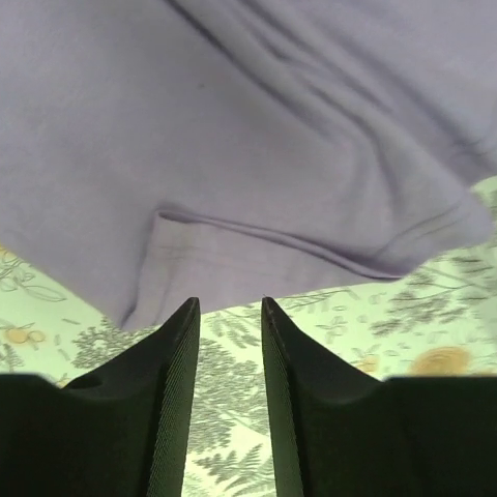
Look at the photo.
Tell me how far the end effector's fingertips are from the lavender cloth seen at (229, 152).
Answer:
73mm
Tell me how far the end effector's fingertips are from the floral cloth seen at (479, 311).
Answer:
184mm
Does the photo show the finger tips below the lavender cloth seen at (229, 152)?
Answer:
yes
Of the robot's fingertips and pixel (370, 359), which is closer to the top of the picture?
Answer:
the robot's fingertips
